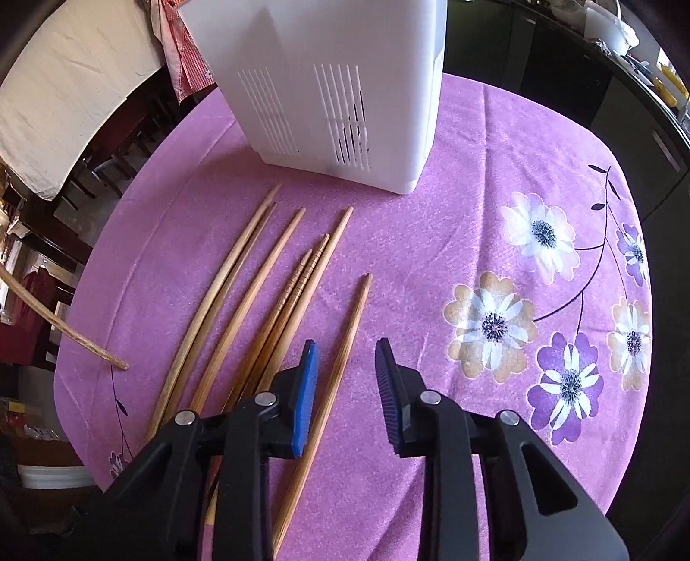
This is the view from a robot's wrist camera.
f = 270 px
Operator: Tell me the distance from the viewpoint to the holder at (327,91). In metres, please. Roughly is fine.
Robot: Approximately 0.11 metres.
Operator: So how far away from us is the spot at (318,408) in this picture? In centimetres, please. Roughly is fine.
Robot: Depth: 13 centimetres.
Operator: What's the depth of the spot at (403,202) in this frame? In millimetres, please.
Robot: 172 millimetres, roughly.
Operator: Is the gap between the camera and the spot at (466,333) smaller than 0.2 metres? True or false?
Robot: true
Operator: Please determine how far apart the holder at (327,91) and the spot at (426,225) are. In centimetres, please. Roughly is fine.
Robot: I get 10 centimetres.
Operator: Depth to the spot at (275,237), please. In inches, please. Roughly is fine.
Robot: Depth: 7 inches.
